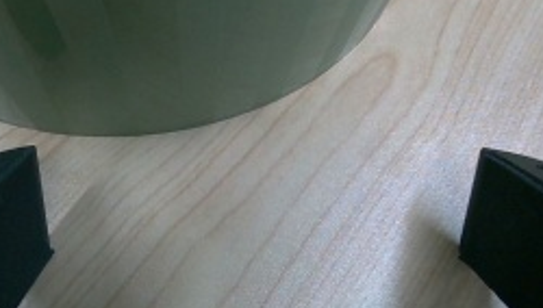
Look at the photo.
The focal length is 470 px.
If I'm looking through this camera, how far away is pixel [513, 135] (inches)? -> Estimated at 4.7in.
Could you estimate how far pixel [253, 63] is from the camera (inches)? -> Roughly 3.7in from the viewpoint.
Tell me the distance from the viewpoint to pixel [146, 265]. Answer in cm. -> Around 9.6cm.
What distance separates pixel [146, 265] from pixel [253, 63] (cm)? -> My estimate is 4.7cm.
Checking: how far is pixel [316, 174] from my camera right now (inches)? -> 4.3in, roughly.
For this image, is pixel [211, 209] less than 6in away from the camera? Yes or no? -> Yes.
